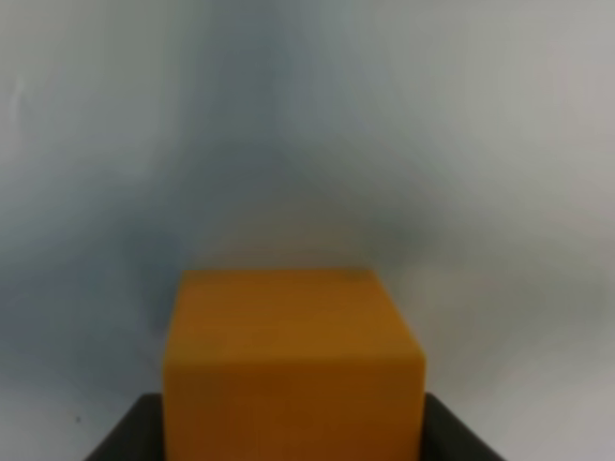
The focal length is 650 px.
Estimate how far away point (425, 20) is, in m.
0.12
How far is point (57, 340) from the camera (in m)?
0.14
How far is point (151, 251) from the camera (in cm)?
13.4
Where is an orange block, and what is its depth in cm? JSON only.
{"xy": [295, 370], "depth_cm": 10.0}
